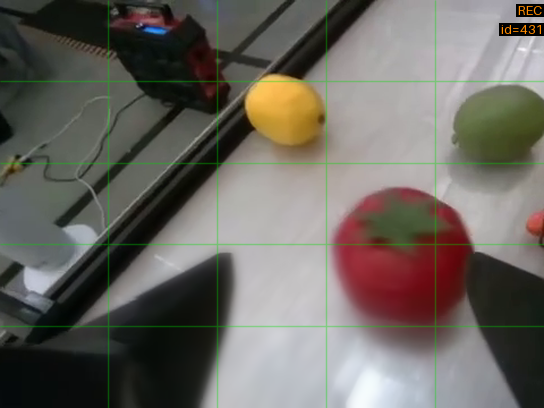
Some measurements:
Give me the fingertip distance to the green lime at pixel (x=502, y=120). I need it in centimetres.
Approx. 17.4 cm

